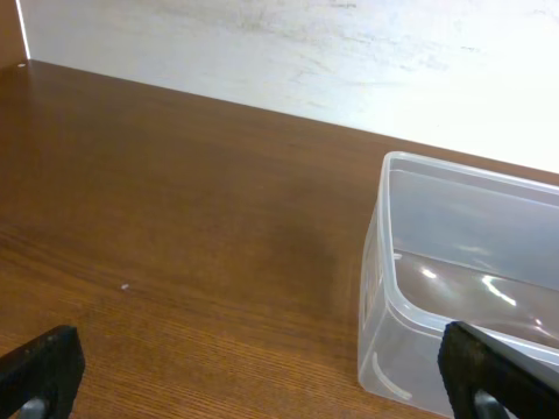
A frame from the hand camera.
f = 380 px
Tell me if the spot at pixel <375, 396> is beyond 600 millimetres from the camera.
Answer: No
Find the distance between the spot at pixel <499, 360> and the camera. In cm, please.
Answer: Approximately 7.5 centimetres
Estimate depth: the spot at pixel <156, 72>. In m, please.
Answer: Approximately 0.642 metres
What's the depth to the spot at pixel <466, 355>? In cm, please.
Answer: Approximately 8.5 centimetres
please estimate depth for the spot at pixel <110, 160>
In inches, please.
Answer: Approximately 17.6 inches
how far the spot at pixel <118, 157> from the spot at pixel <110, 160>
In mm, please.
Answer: Approximately 11 millimetres
